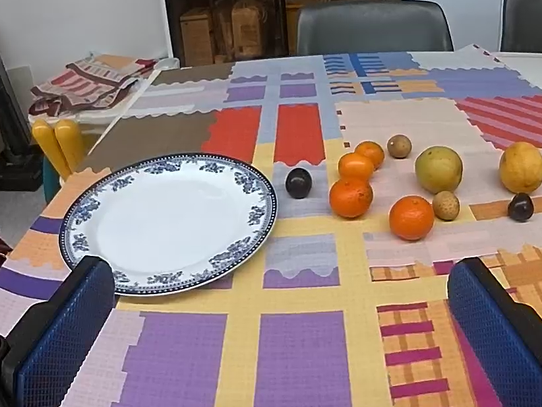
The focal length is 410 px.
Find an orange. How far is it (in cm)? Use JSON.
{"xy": [411, 219], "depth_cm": 33.5}
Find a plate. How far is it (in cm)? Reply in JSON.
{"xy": [173, 221], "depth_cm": 38.9}
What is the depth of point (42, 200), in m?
1.738
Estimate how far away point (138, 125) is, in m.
0.614
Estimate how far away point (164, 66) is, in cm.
146.0
